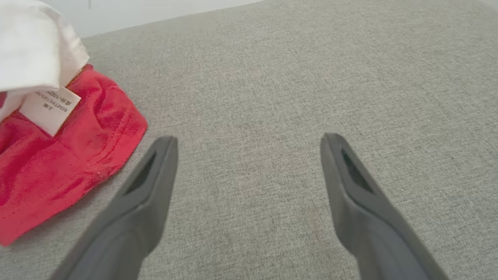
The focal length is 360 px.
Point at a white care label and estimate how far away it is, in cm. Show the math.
Pixel: (48, 106)
Endpoints: (35, 123), (60, 88)
Apparent size = √((60 - 35)² + (123 - 88)²) = 43 px
Actual size ≈ 2.5 cm
Distance = focal length · actual size / apparent size = 360 · 2.5 / 43 = 20.9 cm
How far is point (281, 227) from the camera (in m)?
0.18
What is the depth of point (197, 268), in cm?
17.2
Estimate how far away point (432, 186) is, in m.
0.19
